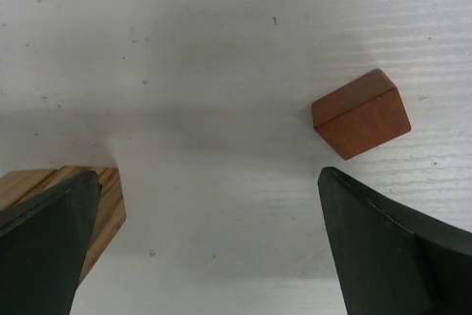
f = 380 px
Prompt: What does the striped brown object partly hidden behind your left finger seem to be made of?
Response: It seems to be made of wood.

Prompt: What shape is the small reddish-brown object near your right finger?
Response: It is a rectangular block, roughly like a cube.

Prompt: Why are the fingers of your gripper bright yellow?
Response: They aren't yellow; they're black.

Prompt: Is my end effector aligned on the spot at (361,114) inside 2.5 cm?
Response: No.

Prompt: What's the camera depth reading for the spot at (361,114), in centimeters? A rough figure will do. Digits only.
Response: 13

